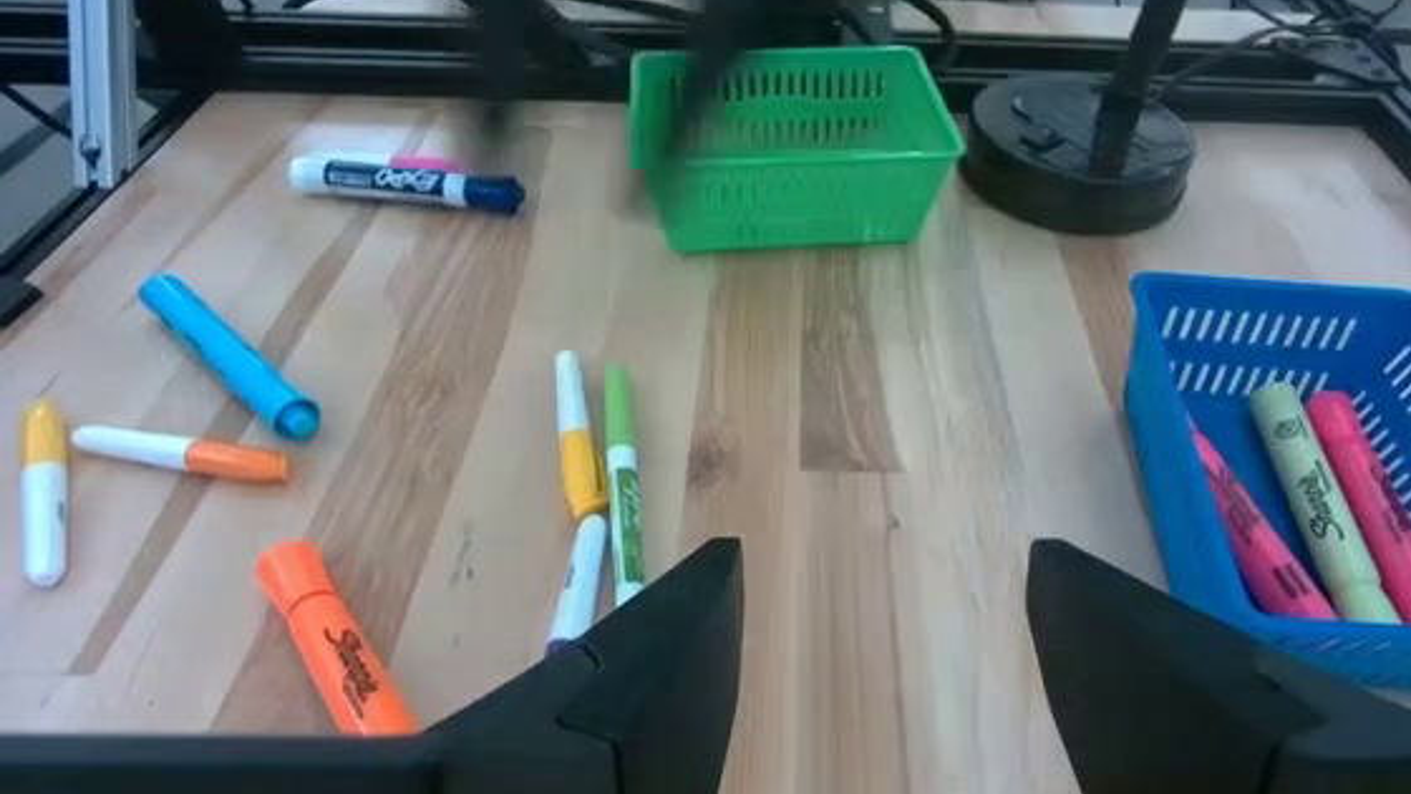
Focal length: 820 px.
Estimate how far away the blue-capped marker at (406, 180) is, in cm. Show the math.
Actual size ≈ 12.4 cm
Edges: (291, 168), (521, 192)
Size in the image = √((521 - 291)² + (192 - 168)²) = 231 px
Depth = focal length × actual size / size in the image = 820 × 12.4 / 231 = 44.0 cm
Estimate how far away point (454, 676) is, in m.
0.257
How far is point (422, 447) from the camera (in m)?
0.318
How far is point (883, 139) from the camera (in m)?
0.455
